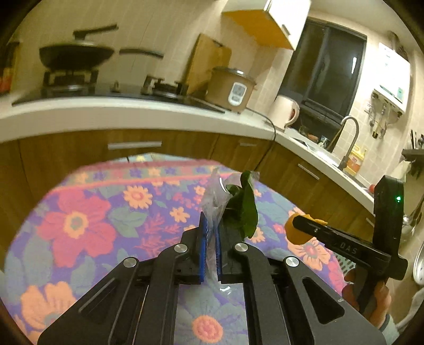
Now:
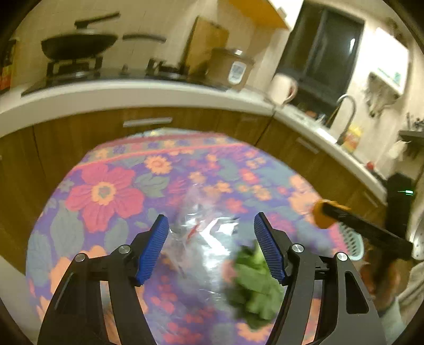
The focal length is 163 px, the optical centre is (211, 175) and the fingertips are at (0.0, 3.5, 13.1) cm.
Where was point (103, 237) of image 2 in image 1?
[69, 275]
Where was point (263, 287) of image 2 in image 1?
out of view
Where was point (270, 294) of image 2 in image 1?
out of view
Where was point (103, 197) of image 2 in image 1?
[74, 229]
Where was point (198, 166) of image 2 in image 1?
[183, 201]
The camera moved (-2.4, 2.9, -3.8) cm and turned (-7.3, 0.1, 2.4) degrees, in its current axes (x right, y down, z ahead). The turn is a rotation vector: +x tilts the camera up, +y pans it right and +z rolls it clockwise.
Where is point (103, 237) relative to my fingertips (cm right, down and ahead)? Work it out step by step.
In image 1: (69, 275)
Lens distortion: too large to triangulate
Depth by eye ≈ 15.5 cm
Right of the camera ≈ -13.2 cm
Down from the camera ≈ 7.5 cm
From the fingertips = (right, down, depth) - fingertips = (-13.2, 7.5, 15.5) - (0.0, 3.5, 13.1) = (-13.2, 4.0, 2.4) cm
Would the fingertips close on that exact spot? no
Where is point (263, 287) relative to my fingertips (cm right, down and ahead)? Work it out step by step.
In image 1: out of view, so can't triangulate
Depth by eye ≈ 12.9 cm
Right of the camera ≈ 5.2 cm
Down from the camera ≈ 11.2 cm
From the fingertips = (right, down, depth) - fingertips = (5.2, 11.2, 12.9) - (0.0, 3.5, 13.1) = (5.2, 7.7, -0.2) cm
Would the fingertips close on that exact spot? no
